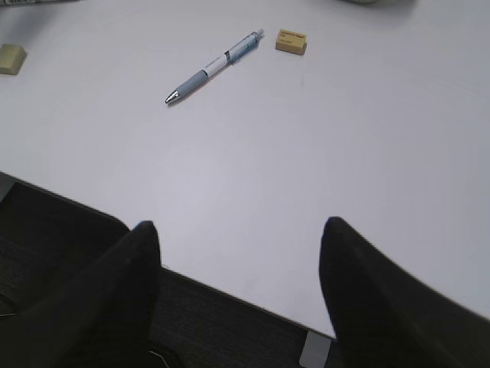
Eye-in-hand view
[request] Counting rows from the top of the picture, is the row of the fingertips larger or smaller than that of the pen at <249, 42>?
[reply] Larger.
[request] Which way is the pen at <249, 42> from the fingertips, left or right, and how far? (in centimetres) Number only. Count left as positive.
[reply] -1.4
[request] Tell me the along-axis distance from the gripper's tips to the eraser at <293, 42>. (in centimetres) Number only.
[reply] 34.5
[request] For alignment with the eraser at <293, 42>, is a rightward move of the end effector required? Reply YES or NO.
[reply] YES.
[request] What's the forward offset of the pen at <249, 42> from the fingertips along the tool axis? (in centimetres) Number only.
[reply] 34.7
